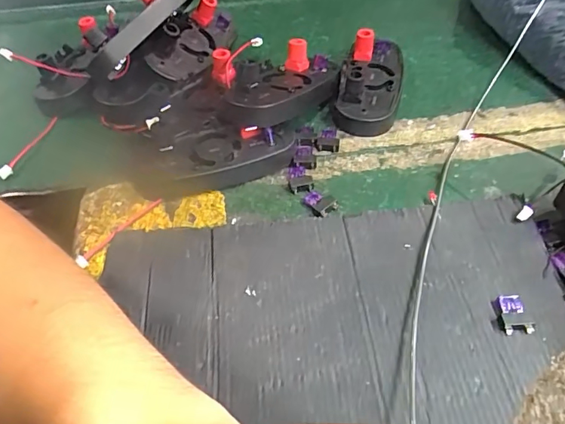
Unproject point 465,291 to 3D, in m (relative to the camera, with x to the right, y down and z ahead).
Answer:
(0.102, 0.044, 0.261)

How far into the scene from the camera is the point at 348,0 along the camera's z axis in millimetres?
510

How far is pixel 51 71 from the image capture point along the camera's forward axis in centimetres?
37.8

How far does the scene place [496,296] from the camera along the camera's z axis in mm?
256

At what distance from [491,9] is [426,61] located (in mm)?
69

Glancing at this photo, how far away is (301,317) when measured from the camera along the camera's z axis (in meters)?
0.26

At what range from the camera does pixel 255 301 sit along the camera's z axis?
263 mm

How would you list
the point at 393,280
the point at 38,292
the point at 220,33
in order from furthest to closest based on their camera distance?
the point at 220,33 > the point at 393,280 > the point at 38,292

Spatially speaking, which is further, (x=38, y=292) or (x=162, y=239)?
(x=162, y=239)

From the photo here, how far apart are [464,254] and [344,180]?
0.305 feet

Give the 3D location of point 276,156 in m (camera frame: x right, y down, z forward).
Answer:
(-0.004, -0.038, 0.324)

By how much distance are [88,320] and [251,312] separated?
9.0 cm

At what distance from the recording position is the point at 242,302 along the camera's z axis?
0.26 m

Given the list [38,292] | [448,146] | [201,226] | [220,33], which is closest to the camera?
[38,292]

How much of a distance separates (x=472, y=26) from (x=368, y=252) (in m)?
0.29

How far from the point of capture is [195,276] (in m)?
0.27

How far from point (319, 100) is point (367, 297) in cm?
16.7

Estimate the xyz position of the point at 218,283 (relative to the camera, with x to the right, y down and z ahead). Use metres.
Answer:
(-0.036, 0.041, 0.269)

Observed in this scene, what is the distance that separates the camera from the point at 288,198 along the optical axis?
0.32 metres

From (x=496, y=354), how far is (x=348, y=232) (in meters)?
0.10

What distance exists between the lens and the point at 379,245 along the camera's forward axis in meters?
0.28

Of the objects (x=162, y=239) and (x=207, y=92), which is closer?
(x=162, y=239)

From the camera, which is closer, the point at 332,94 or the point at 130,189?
the point at 130,189
